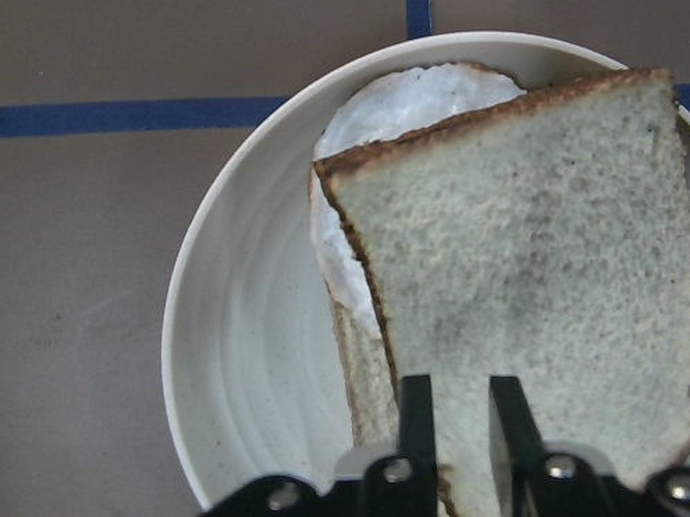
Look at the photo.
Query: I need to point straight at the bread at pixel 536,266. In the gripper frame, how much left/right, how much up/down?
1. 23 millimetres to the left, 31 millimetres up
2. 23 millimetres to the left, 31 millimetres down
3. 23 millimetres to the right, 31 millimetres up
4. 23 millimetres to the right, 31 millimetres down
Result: 3. 23 millimetres to the right, 31 millimetres up
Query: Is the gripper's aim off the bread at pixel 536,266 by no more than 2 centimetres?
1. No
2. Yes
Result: 1. No
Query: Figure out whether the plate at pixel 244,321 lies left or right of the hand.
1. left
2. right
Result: 1. left
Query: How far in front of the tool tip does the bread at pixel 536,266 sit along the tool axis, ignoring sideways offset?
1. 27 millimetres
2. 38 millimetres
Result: 1. 27 millimetres
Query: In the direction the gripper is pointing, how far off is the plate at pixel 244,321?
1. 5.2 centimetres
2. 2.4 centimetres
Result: 1. 5.2 centimetres
